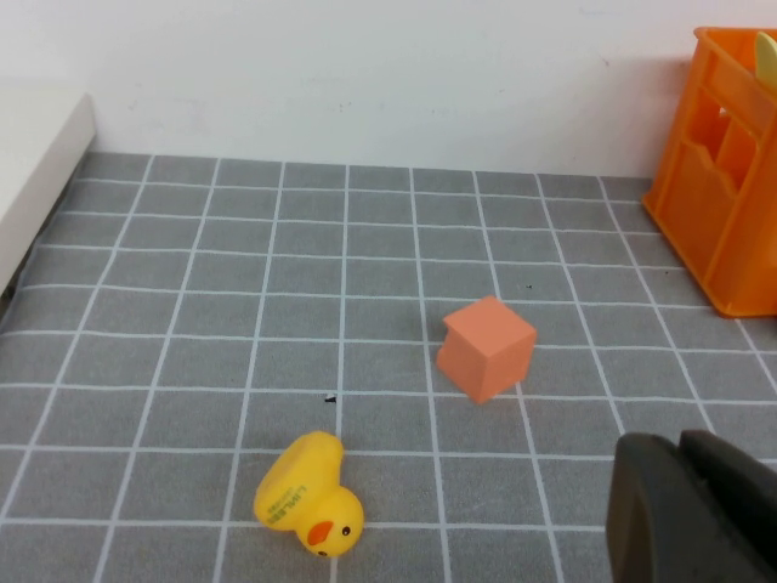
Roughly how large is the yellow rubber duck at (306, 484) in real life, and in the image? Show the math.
Physical span ≈ 4.5 cm
Endpoints: (272, 465), (363, 516)
Span in the image = sqrt((363 - 272)^2 + (516 - 465)^2) = 104 px
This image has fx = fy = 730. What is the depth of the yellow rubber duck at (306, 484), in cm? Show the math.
Distance = focal length * physical span / span in the image = 730 * 4.5 / 104 = 31.6 cm
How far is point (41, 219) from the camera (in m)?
0.478
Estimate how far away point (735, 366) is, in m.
0.450
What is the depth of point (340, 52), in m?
0.512
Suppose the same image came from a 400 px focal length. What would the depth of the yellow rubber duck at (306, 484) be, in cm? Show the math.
Distance = focal length * physical span / span in the image = 400 * 4.5 / 104 = 17.3 cm
